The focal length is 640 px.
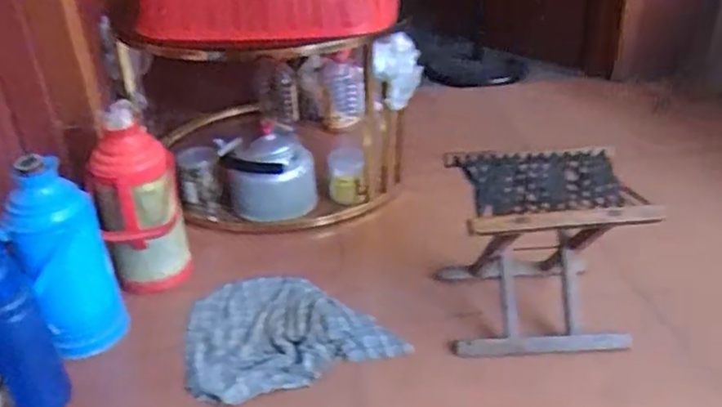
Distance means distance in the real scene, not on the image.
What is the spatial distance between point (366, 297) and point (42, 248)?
627 millimetres

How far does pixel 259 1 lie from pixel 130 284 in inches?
24.61

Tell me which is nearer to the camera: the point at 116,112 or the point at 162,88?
the point at 116,112

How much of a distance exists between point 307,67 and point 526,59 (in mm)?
732

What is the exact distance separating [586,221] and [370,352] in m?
0.441

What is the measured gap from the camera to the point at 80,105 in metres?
1.271

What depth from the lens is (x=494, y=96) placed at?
2113 mm

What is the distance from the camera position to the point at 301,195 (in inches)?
62.78

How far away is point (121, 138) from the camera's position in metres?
1.179

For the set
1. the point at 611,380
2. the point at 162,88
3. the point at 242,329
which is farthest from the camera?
the point at 162,88

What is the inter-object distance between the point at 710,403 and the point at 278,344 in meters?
0.727

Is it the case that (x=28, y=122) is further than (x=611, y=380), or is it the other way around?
(x=28, y=122)

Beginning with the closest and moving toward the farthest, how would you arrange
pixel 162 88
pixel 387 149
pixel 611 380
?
pixel 611 380
pixel 387 149
pixel 162 88

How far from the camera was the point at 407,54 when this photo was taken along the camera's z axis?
133.7 cm

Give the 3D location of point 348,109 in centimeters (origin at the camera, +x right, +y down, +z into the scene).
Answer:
(-3.7, -27.3, 184.7)

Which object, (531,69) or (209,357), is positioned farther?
(531,69)

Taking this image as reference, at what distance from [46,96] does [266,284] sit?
1.871ft

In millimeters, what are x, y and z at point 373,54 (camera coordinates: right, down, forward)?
(26, -305, 1305)

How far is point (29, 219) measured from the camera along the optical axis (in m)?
1.038

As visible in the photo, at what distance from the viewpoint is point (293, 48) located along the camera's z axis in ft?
4.114

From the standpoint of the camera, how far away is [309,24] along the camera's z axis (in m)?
1.229

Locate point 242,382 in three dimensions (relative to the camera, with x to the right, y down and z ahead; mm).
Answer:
(-204, 307, 1093)

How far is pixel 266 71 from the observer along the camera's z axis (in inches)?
71.96
